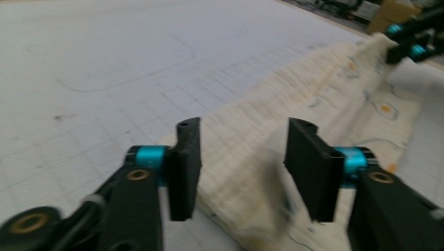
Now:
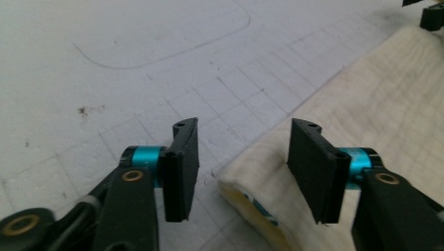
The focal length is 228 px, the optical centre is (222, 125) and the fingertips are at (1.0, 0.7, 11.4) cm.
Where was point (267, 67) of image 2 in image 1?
[202, 85]
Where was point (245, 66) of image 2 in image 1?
[185, 85]
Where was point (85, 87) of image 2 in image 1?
[61, 103]
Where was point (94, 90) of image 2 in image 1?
[67, 105]
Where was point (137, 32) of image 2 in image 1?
[103, 68]
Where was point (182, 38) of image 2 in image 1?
[138, 69]
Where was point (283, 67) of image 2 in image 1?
[215, 84]
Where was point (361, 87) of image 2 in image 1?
[267, 91]
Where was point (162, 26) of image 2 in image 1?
[123, 63]
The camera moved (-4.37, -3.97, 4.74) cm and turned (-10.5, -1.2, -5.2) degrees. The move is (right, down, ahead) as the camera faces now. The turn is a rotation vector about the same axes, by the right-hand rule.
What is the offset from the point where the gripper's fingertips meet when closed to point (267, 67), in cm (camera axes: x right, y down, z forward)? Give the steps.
Match in image 1: (202, 85)
Lens distortion: small
Corrected for the turn = (202, 85) rotated by (10.5, 1.2, 5.2) degrees = (212, 39)
Parallax in x = 212 - 267 = -55 px
Pixels from centre = 212 - 222 = -10 px
Depth = (focal length * move right - pixels from centre * move ahead) / parallax = (228 * (-4.37) - (-10) * 4.74) / (-55) = (-996.36 - (-47.4)) / (-55) = -948.96 / (-55) = 17.3 cm
Right of the camera = (x - centre x) * depth / focal length = (267 - 222) * 17.3 / 228 = 3.4 cm
Down from the camera = (y - centre y) * depth / focal length = (67 - 125) * 17.3 / 228 = -4.4 cm
Offset = (right, down, depth) - fingertips = (3.4, -4.4, 17.3) - (1.0, 0.7, 11.4) = (2.4, -5.1, 5.9) cm
Between the fingers? no
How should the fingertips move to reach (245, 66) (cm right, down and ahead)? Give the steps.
Match in image 1: (185, 85)
Lens distortion: small
Corrected for the turn = (185, 85) rotated by (10.5, 1.2, 5.2) degrees = (194, 37)
Parallax in x = 194 - 245 = -51 px
Pixels from centre = 194 - 222 = -28 px
Depth = (focal length * move right - pixels from centre * move ahead) / parallax = (228 * (-4.37) - (-28) * 4.74) / (-51) = (-996.36 - (-132.72)) / (-51) = -863.64 / (-51) = 16.9 cm
Right of the camera = (x - centre x) * depth / focal length = (245 - 222) * 16.9 / 228 = 1.7 cm
Down from the camera = (y - centre y) * depth / focal length = (66 - 125) * 16.9 / 228 = -4.4 cm
Offset = (right, down, depth) - fingertips = (1.7, -4.4, 16.9) - (1.0, 0.7, 11.4) = (0.7, -5.1, 5.5) cm
Between the fingers? no
